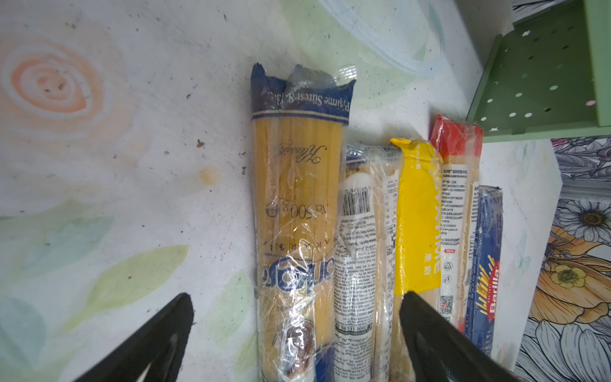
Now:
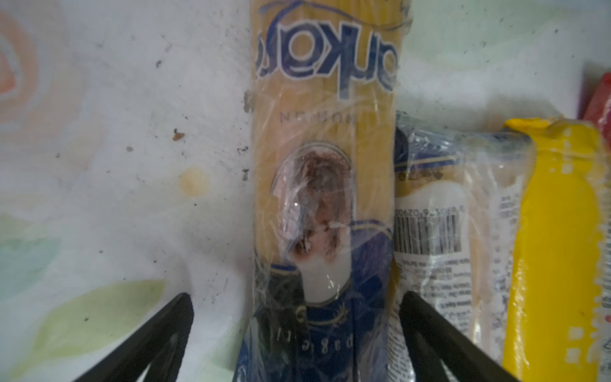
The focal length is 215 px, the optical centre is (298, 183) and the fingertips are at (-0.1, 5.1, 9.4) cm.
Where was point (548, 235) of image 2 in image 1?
[412, 203]
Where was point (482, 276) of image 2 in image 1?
[380, 225]
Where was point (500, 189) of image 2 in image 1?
[387, 177]
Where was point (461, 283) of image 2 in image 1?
[371, 229]
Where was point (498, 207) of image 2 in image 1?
[387, 186]
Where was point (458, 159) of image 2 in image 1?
[366, 160]
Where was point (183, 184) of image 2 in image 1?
[202, 177]
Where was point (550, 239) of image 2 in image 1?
[413, 205]
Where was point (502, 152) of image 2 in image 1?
[387, 156]
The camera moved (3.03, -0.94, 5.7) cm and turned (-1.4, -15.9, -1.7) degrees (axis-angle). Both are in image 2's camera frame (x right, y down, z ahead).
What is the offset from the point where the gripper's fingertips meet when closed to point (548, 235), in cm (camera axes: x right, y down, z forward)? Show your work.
In image 1: (412, 203)
Lens distortion: small
Corrected for the turn = (412, 203) rotated by (1.4, 15.9, 1.7) degrees = (503, 207)
Shift in x = 503 - 548 = -45 px
Pixels from centre = 503 - 298 = 205 px
Depth = (focal length × move right - pixels from centre × move ahead) / shift = (215 × 3.03 - 205 × 5.7) / (-45) = (651.45 - 1168.5) / (-45) = -517.05 / (-45) = 11.5 cm
Right of the camera ≈ 13.5 cm
Down from the camera ≈ 2.6 cm
From the fingertips = (right, down, depth) - fingertips = (13.5, 2.6, 11.5) - (-0.1, 5.1, 9.4) = (13.6, -2.5, 2.1) cm
Is that point where the fingertips would close? no
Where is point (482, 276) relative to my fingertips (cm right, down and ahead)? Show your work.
In image 1: (380, 225)
Lens distortion: small
Corrected for the turn = (380, 225) rotated by (1.4, 15.9, 1.7) degrees = (456, 230)
Shift in y = 230 - 276 = -46 px
Pixels from centre = 230 - 183 = 47 px
Depth = (focal length × move down - pixels from centre × move ahead) / shift = (215 × (-0.94) - 47 × 5.7) / (-46) = (-202.1 - 267.9) / (-46) = -470 / (-46) = 10.2 cm
Right of the camera ≈ 8.8 cm
Down from the camera ≈ 4.1 cm
From the fingertips = (right, down, depth) - fingertips = (8.8, 4.1, 10.2) - (-0.1, 5.1, 9.4) = (8.9, -1.0, 0.8) cm
Is that point where the fingertips would close? no
